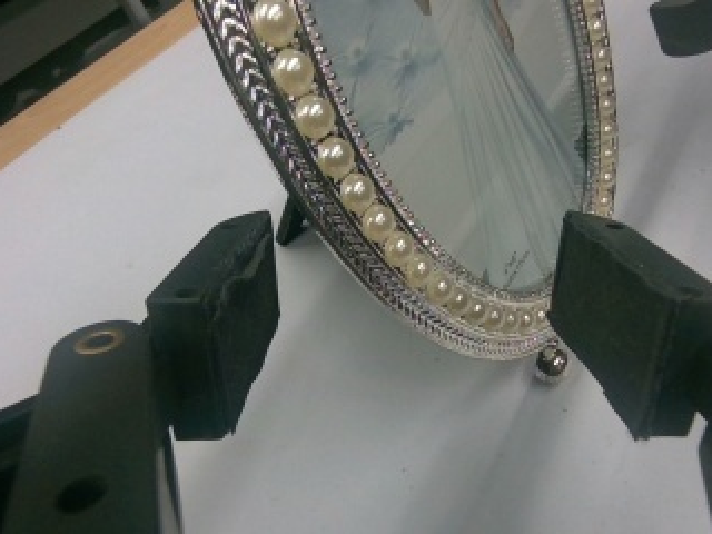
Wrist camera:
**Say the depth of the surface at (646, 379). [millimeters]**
75 millimeters

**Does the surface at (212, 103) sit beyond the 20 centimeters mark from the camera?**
yes

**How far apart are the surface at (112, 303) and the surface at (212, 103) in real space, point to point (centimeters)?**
14.4 centimeters

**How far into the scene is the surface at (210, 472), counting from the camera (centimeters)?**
16.1 centimeters

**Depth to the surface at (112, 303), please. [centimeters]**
21.7 centimeters

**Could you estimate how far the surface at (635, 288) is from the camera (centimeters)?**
7.7 centimeters

